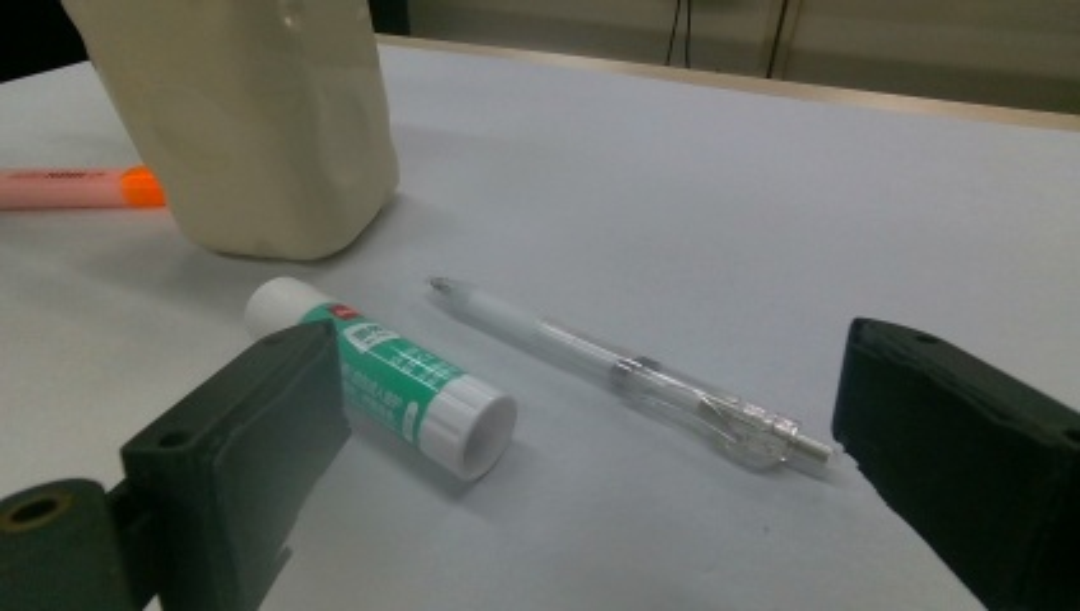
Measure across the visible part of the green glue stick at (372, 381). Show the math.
Physical span: about 2.5 cm
Opposite edges: (354, 411), (400, 337)
Span in the image = sqrt((400 - 354)^2 + (411 - 337)^2) = 87 px
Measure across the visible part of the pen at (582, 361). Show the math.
Physical span: about 13.8 cm
Opposite edges: (440, 301), (824, 465)
Span in the image = sqrt((824 - 440)^2 + (465 - 301)^2) = 418 px
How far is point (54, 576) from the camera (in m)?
0.048
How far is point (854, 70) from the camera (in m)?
1.294
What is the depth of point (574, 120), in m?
0.347
